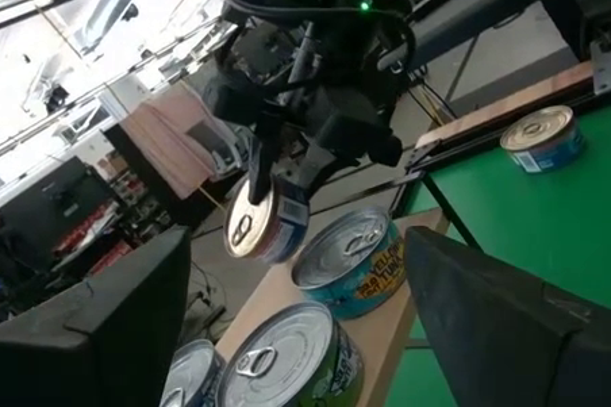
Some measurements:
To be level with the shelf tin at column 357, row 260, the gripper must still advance 150 mm.
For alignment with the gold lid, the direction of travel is left.
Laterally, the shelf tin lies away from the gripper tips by 53 mm right.
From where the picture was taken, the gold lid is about 382 mm away.
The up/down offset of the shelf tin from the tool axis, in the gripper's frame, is 98 mm down.
